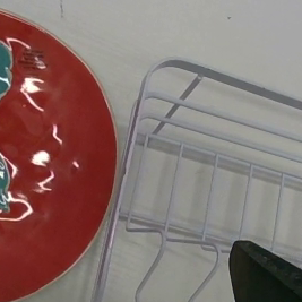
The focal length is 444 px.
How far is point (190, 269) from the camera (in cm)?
35.1
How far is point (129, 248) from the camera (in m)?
0.342
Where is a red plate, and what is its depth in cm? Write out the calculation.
Pixel: (42, 145)
Edge pixels: (35, 26), (41, 287)
Size in the image = sqrt((41 - 35)^2 + (287 - 26)^2) = 261 px
Actual size: about 18.6 cm
Depth = focal length * actual size / size in the image = 444 * 18.6 / 261 = 31.6 cm
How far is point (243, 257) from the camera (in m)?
0.136
